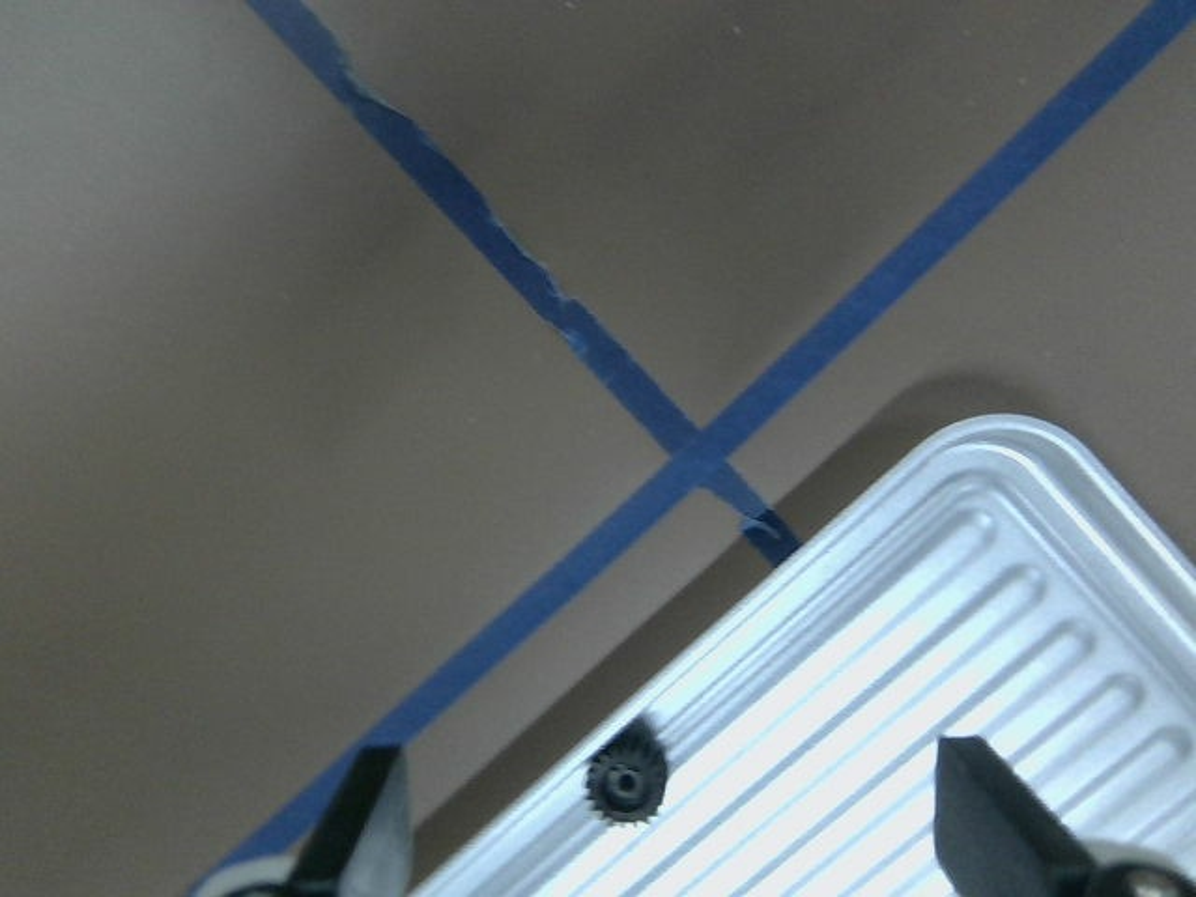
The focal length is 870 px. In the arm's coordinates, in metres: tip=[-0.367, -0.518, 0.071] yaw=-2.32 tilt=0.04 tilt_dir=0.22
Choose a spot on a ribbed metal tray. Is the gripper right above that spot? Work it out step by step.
Ribbed metal tray: at (935, 694)
Where the gripper would land: (656, 643)
Error right in the picture ≈ 0.072 m
Error up in the picture ≈ -0.013 m
Picture right, in the arm's axes = (cos(yaw), sin(yaw)) = (cos(-2.32), sin(-2.32)) = (-0.681, -0.732)
Picture up, in the arm's axes = (-sin(yaw), cos(yaw)) = (0.732, -0.681)
Move = error right × picture right + error up × picture up = 0.072 × (-0.681, -0.732) + (-0.013) × (0.732, -0.681) = (-0.059, -0.044) m
Goal = tip + move = (-0.367, -0.518) + (-0.059, -0.044) = (-0.426, -0.562) m
Length of the move = √((-0.059)² + (-0.044)²) = 0.074 m
Lined up (within 0.02 m)? 0.074 ≥ 0.02, so no
